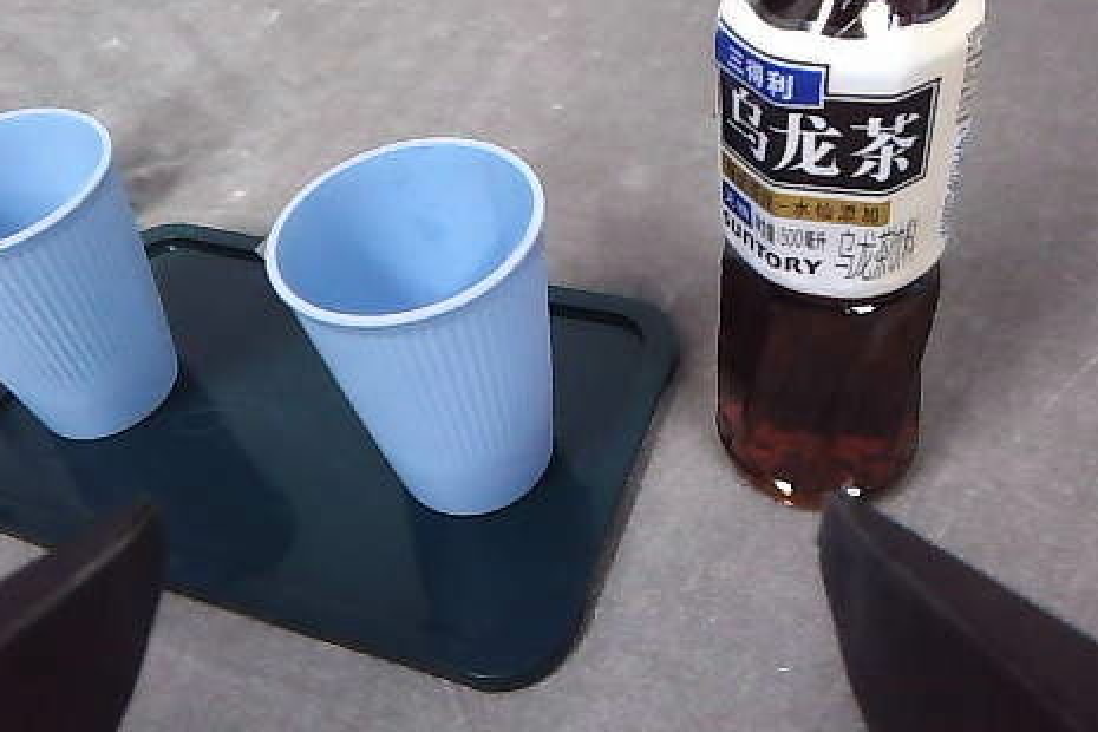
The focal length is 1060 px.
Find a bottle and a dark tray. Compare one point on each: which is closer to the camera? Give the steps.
Bottle: pixel (846, 41), depth: about 22.2 cm
Dark tray: pixel (296, 532), depth: about 36.3 cm
Compare the depths: 22.2 < 36.3
Closer to the camera: bottle
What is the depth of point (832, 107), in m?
0.231
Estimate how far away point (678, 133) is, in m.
0.492
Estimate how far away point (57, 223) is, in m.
0.342
